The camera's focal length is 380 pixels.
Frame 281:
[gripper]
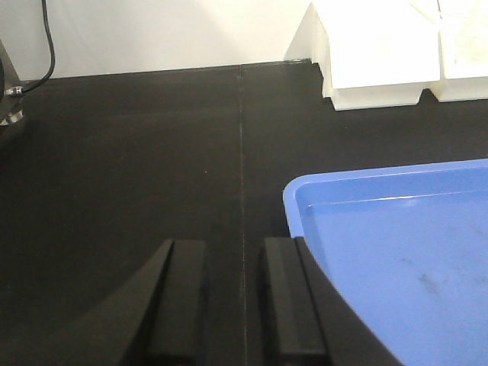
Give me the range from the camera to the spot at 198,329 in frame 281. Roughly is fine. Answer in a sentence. The distance between the lens and the spot at 198,329 in frame 281 is 8 cm.
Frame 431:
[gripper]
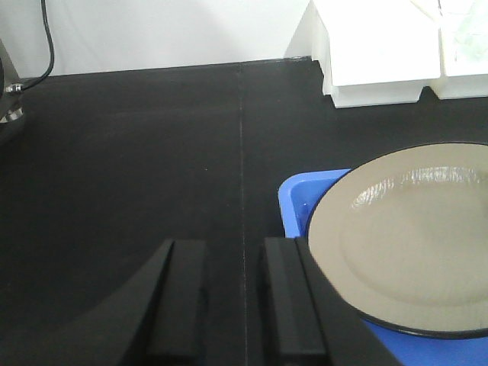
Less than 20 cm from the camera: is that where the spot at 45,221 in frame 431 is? No.
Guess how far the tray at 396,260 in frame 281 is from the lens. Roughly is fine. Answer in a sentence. The camera is separated from the tray at 396,260 in frame 281 by 37 cm.
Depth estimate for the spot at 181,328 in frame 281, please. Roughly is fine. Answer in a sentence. The distance from the camera to the spot at 181,328 in frame 281 is 8 cm.
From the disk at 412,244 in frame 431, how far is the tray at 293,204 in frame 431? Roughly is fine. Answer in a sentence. A string stretched from the disk at 412,244 in frame 431 to the tray at 293,204 in frame 431 would measure 13 cm.
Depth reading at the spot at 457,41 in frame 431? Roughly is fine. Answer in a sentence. The spot at 457,41 in frame 431 sits 54 cm from the camera.
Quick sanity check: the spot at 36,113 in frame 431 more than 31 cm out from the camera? Yes.
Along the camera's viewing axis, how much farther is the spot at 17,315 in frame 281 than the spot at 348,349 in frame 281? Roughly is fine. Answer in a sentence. Along the viewing axis, the spot at 17,315 in frame 281 lies beyond the spot at 348,349 in frame 281 by 30 cm.
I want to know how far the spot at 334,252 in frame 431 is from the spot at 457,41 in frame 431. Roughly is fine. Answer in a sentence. distance from the spot at 334,252 in frame 431 to the spot at 457,41 in frame 431 is roughly 40 cm
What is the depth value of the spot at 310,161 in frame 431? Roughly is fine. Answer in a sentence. The distance between the lens and the spot at 310,161 in frame 431 is 50 cm.
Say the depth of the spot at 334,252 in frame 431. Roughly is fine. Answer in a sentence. The spot at 334,252 in frame 431 has a depth from the camera of 33 cm.
